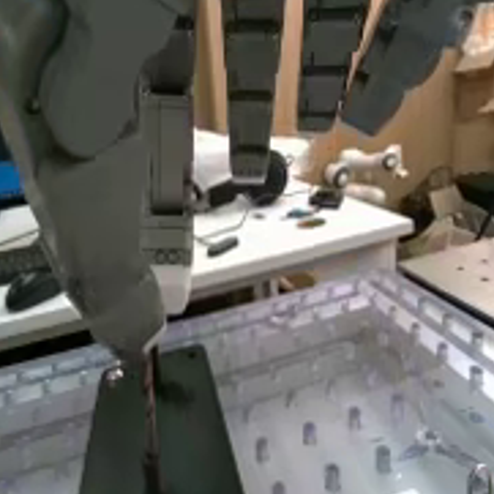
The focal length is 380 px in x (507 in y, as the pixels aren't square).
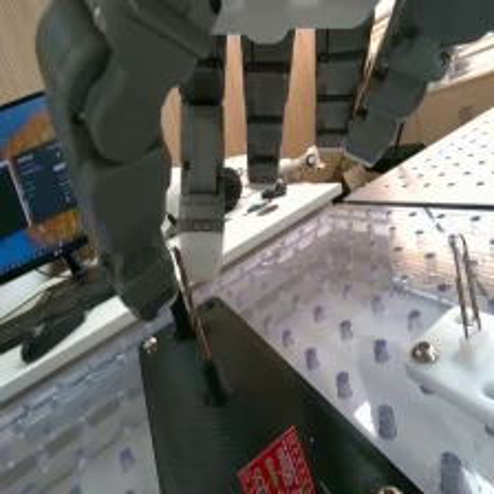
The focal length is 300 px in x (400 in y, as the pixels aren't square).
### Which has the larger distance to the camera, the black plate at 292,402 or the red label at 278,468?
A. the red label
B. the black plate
B

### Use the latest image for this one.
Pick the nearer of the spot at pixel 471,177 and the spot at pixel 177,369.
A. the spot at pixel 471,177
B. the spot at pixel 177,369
B

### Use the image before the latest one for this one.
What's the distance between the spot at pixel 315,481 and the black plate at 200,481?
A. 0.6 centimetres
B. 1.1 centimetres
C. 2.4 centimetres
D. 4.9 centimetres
D

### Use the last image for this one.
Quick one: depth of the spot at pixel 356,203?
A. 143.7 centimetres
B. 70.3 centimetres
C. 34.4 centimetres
C

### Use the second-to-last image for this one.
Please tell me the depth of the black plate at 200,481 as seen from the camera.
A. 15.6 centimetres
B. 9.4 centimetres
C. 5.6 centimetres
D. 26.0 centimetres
A

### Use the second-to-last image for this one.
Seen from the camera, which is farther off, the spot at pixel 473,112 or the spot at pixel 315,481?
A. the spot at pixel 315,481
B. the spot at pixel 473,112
B

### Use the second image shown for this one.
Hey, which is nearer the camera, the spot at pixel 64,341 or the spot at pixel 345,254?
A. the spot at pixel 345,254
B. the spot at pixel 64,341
A

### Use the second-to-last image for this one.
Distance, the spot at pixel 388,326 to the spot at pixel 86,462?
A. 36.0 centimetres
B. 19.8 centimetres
B

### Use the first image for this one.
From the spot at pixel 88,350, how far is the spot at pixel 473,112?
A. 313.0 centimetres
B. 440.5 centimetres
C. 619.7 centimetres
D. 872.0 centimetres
A

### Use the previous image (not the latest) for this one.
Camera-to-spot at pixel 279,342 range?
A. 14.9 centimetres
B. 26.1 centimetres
B

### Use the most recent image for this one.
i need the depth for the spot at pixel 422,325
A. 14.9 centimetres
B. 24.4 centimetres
A

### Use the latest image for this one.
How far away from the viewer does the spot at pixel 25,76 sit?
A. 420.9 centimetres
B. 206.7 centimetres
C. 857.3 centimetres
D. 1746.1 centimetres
B

